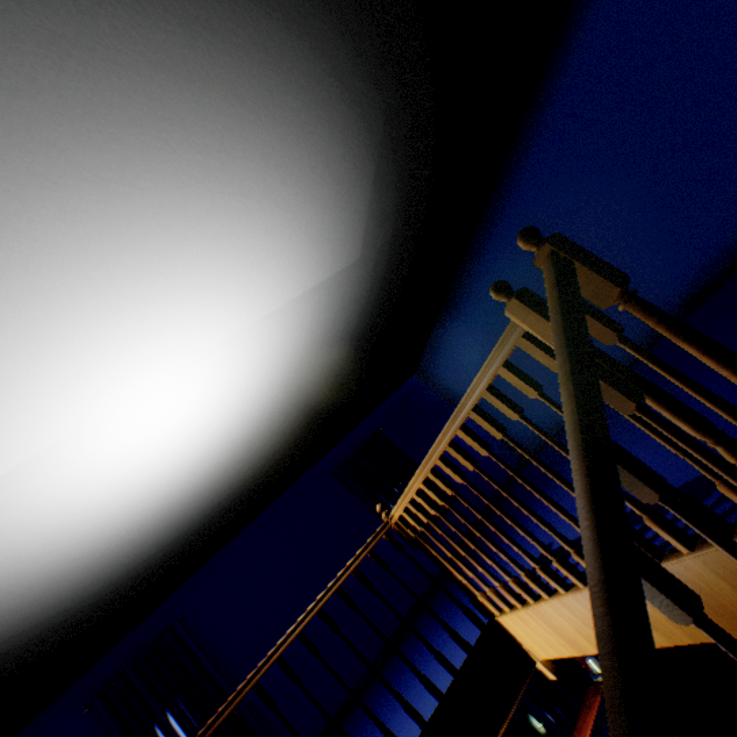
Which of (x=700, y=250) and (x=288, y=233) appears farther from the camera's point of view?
(x=700, y=250)

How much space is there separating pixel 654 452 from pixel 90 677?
26.4 feet

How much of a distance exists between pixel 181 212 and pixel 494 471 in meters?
8.40

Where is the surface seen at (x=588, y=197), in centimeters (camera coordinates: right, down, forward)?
(297, -230, 580)

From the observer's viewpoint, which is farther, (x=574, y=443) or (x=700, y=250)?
(x=700, y=250)

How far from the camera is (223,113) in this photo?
2541 mm

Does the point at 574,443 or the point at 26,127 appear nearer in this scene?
the point at 574,443

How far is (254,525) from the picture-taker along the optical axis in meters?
8.05

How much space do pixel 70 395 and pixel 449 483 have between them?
8.50 feet

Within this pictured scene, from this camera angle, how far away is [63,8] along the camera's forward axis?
1.75m

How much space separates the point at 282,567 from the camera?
7.70m

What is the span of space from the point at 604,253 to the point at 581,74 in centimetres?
224

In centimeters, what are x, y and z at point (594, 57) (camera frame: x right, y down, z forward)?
(260, -357, 494)

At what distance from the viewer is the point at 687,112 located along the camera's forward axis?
4.65m

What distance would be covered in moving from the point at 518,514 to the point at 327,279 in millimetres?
3983

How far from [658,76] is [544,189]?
1.73 meters

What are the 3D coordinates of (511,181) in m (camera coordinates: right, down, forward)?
(2.13, -2.76, 6.39)

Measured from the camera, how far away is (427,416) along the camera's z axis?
9999mm

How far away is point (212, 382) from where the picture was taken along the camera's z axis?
13.8 feet

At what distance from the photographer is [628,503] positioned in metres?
1.73

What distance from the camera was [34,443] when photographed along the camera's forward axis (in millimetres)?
3040

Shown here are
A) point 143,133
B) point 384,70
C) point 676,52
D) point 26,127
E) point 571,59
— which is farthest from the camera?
point 571,59

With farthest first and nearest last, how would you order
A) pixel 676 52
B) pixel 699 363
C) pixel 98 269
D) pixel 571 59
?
pixel 571 59 → pixel 676 52 → pixel 699 363 → pixel 98 269
